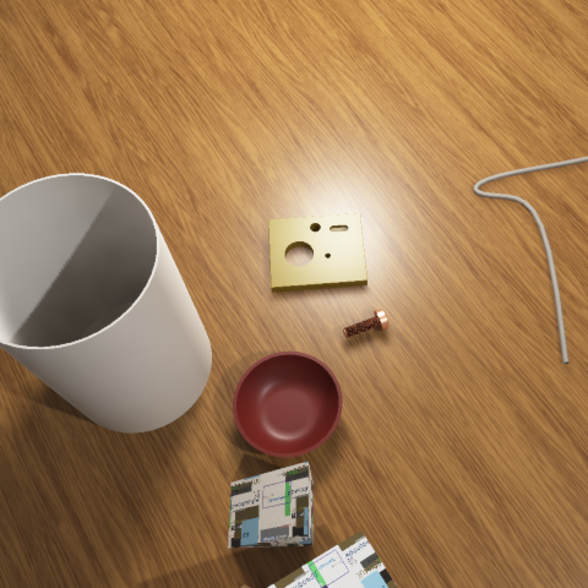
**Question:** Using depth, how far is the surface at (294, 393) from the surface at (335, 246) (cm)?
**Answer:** Approx. 14.4 centimeters.

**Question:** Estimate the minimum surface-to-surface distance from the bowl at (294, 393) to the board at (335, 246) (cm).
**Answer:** Approx. 7.1 centimeters.

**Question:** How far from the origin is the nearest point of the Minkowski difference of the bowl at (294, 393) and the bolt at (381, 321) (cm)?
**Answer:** Approx. 3.7 centimeters.

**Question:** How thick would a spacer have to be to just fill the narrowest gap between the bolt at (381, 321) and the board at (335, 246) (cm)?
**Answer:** Approx. 3.1 centimeters.

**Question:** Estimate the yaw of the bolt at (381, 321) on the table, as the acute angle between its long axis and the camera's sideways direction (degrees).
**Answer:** Approx. 20 deg.

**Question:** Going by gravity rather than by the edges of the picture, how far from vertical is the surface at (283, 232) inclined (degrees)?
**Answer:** Approx. 90 deg.

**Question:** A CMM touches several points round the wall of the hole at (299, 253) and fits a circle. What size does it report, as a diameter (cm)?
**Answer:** Approx. 2.7 centimeters.

